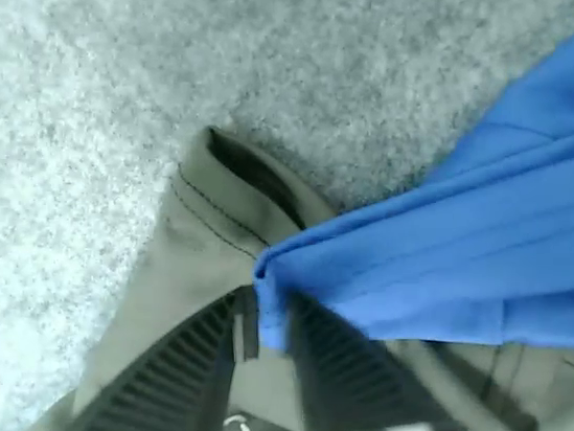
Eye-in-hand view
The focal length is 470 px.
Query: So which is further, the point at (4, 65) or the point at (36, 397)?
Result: The point at (36, 397)
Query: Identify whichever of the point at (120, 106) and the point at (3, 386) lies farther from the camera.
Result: The point at (3, 386)
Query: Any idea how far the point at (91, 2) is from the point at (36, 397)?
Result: 0.14 m
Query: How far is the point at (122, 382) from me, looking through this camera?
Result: 0.09 m
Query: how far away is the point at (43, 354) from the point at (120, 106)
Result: 0.10 m
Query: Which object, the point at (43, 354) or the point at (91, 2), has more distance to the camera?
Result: The point at (43, 354)
